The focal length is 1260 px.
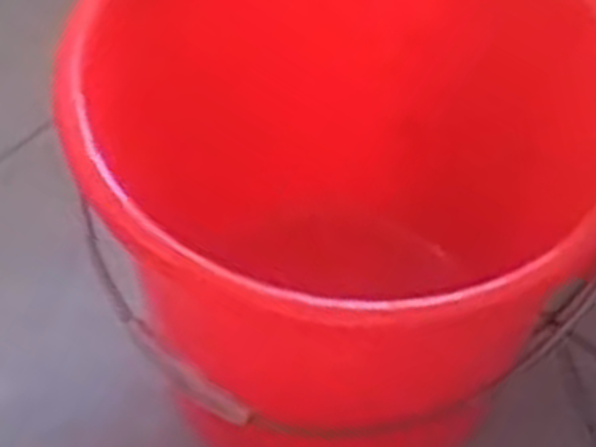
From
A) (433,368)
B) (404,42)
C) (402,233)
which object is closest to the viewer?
(433,368)

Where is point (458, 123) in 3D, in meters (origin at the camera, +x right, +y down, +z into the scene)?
(0.105, -0.065, 0.817)

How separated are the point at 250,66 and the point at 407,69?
0.381 feet

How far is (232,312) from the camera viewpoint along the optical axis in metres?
0.694

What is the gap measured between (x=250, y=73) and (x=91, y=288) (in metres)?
0.184

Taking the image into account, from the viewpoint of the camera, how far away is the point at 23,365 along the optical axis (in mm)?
848

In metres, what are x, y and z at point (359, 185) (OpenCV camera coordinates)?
(0.044, -0.027, 0.884)

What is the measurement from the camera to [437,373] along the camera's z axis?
636mm

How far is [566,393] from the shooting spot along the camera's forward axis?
0.888 m

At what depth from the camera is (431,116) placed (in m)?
0.827

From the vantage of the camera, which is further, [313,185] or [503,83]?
[313,185]

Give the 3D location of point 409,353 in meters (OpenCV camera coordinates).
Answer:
(0.057, 0.067, 0.642)

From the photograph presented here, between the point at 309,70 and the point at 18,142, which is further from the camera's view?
the point at 18,142

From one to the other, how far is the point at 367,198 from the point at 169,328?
226 mm

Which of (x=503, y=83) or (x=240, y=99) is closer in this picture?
(x=503, y=83)

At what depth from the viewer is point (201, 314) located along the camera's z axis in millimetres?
704

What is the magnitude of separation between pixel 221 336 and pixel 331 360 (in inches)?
2.62

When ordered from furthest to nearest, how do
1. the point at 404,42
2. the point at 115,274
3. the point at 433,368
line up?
the point at 404,42
the point at 115,274
the point at 433,368

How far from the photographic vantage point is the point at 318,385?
67.2 centimetres

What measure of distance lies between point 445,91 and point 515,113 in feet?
0.164

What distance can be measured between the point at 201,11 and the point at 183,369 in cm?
25.5

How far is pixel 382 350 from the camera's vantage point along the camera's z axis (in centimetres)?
65.2

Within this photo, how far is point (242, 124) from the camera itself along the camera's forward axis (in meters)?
0.897
